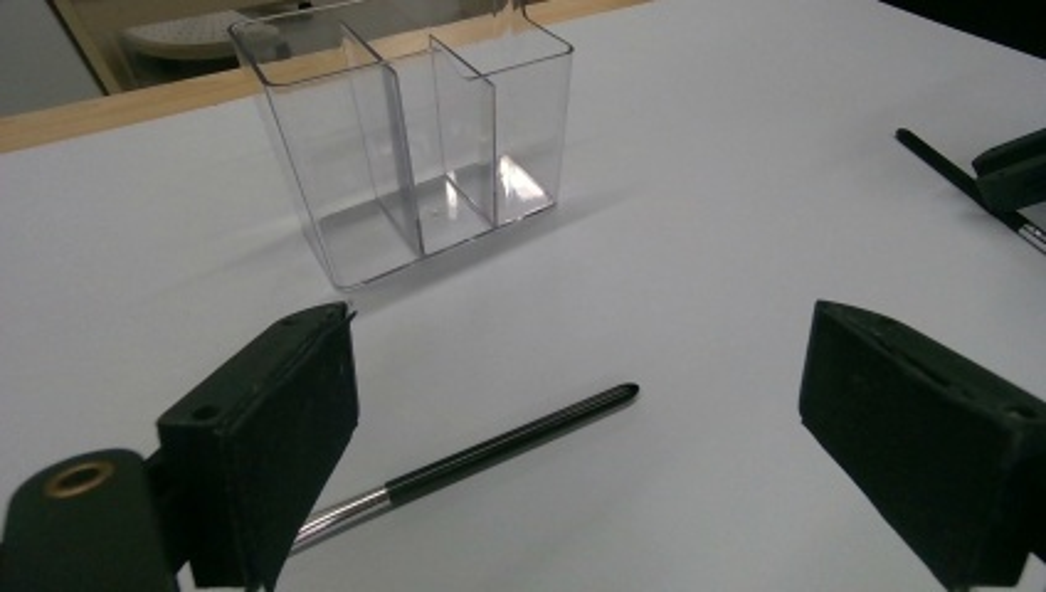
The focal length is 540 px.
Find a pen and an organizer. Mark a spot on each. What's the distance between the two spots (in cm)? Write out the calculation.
Pen: at (413, 487), depth: about 18.4 cm
Organizer: at (420, 92), depth: about 20.2 cm
Gap in the image plane: about 14.3 cm
Depth gap = 20.2 - 18.4 = 1.8 cm
Distance = sqrt(gap in the image plane^2 + depth gap^2) = sqrt(14.3^2 + 1.8^2) = 14.4 cm
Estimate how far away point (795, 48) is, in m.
0.446
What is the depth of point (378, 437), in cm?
19.9
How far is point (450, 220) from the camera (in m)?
0.255
